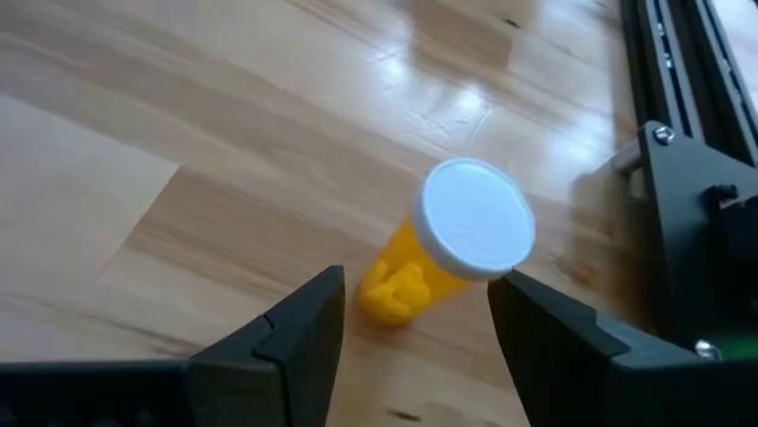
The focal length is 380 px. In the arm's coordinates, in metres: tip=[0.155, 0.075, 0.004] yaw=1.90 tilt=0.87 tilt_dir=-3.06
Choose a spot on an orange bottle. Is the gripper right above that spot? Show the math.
Orange bottle: pixel (456, 248)
Spot straight below the gripper: (423, 279)
Error right in the picture ≈ -0.007 m (measured parallel to the ground, though from here the point appears right of the landing spot)
Error up in the picture ≈ -0.006 m (measured parallel to the ground, though from here the point appears above the landing spot)
Picture right, in the arm's axes = (cos(yaw), sin(yaw)) = (cos(1.90), sin(1.90)) = (-0.323, 0.946)
Picture up, in the arm's axes = (-sin(yaw), cos(yaw)) = (-0.946, -0.323)
Move = error right × picture right + error up × picture up = -0.007 × (-0.323, 0.946) + (-0.006) × (-0.946, -0.323) = (0.008, -0.005) m
Goal = tip + move = (0.155, 0.075) + (0.008, -0.005) = (0.163, 0.070) m
Distance to move = √(0.008² + (-0.005)²) = 0.009 m
Lined up (within 0.02 m)? 0.009 < 0.02, so yes
